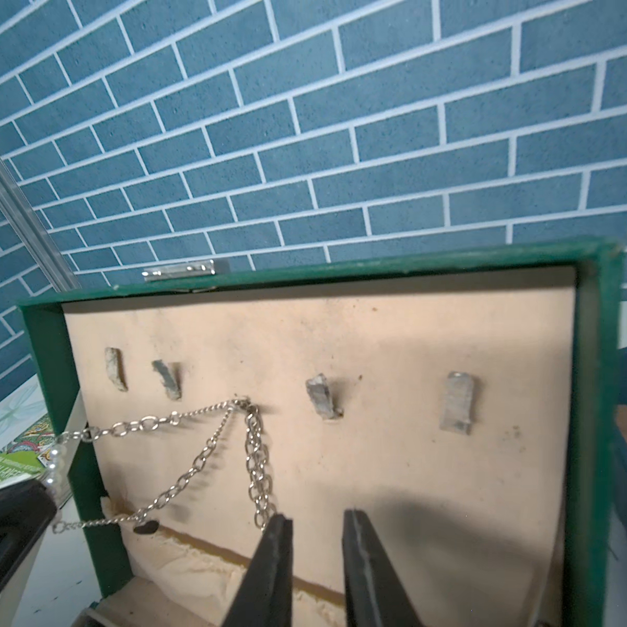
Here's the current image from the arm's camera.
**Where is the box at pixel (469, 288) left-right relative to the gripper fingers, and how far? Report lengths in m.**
0.044 m to the right

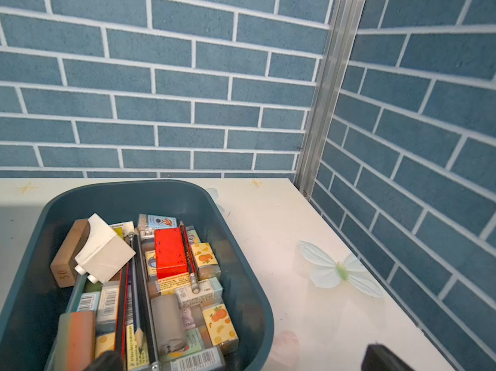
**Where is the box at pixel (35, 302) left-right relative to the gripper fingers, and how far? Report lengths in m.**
0.152 m to the left

